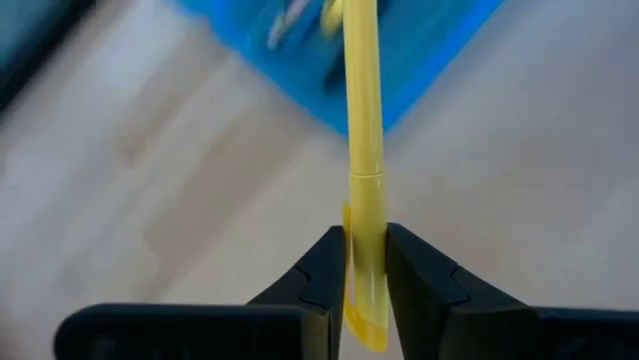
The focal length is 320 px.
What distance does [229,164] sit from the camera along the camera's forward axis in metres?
0.218

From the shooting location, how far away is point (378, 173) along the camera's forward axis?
10.0 centimetres

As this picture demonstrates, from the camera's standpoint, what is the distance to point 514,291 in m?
0.164

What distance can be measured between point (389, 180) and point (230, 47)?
149 mm

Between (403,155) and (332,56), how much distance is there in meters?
0.079

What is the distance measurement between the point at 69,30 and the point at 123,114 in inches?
4.19

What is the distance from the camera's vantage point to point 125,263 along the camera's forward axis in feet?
0.751

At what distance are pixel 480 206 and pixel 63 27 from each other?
35.7cm

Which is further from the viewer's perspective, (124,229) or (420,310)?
(124,229)

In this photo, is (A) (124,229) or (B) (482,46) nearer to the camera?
(B) (482,46)

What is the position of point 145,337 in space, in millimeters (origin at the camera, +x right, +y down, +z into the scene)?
(-20, 17, 36)

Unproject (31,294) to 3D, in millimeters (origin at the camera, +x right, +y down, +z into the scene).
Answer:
(-226, 86, 248)

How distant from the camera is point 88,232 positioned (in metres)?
0.242

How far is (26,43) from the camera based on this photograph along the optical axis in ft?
0.893

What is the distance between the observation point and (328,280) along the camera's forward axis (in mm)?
67

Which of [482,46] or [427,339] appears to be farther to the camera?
[482,46]

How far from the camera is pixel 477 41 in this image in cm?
18.8
